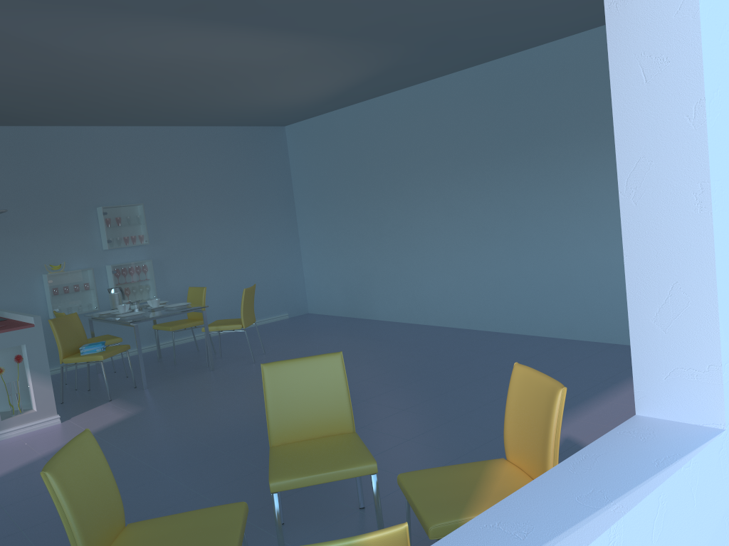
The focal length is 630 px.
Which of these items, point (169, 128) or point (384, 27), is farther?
point (169, 128)

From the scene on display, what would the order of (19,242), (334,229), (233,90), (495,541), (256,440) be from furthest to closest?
(334,229) > (19,242) > (233,90) > (256,440) > (495,541)

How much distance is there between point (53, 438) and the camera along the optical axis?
14.0 ft

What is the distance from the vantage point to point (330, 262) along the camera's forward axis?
26.1ft

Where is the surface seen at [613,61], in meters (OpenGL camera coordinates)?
(0.57, 0.48, -1.43)

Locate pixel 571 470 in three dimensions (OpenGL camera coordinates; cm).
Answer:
(41, -40, -127)

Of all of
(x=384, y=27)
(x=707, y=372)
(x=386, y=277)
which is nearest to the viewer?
(x=707, y=372)

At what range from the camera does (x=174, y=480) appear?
10.8 ft

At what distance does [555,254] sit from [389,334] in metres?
1.93

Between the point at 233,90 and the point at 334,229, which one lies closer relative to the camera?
the point at 233,90

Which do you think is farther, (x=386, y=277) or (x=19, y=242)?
(x=386, y=277)

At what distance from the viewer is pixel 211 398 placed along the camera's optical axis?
4804 mm

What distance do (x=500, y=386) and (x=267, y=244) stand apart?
14.9ft

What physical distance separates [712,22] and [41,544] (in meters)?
3.09

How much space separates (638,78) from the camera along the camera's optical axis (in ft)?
4.59

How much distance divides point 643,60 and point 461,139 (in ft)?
15.6

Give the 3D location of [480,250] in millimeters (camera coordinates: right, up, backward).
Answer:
(1101, 212, -5970)

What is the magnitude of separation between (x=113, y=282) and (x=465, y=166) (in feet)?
12.6

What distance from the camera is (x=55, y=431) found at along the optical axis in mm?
4423

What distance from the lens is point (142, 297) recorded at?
22.5 ft

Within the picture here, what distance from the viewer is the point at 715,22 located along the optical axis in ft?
4.41

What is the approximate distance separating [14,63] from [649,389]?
14.1 ft

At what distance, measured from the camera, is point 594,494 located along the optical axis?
1.16 m
